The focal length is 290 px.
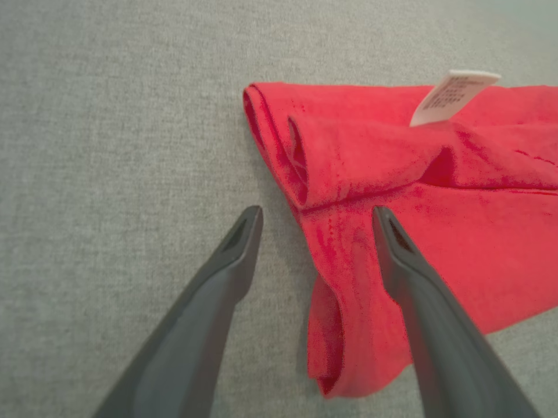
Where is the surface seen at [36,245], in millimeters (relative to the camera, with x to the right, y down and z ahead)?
(-83, 13, 103)

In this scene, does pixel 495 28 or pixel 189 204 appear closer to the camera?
pixel 189 204

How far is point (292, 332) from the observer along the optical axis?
11.0cm

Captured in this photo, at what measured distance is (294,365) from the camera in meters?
0.107

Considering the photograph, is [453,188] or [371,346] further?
[453,188]

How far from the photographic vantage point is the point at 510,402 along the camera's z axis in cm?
4.8

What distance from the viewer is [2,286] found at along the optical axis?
97mm

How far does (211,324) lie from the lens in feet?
0.231

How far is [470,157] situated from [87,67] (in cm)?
19.8

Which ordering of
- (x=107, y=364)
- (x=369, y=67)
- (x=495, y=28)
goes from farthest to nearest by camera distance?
(x=495, y=28), (x=369, y=67), (x=107, y=364)

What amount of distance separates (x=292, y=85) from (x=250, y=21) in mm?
72

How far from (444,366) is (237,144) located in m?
0.114

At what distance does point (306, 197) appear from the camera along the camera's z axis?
0.121m

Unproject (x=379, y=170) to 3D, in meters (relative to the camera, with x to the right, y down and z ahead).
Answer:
(0.046, -0.017, 0.125)

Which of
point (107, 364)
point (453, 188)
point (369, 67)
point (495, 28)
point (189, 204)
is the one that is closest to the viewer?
point (107, 364)

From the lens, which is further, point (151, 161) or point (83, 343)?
point (151, 161)

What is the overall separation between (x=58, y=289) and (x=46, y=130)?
2.55 inches

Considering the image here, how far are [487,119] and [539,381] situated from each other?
0.155 m

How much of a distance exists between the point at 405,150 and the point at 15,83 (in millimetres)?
176

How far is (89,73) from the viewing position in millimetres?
135

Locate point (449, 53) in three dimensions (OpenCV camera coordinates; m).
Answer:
(0.143, -0.132, 0.220)

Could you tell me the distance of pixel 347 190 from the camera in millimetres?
122

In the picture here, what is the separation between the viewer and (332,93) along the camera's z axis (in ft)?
0.470
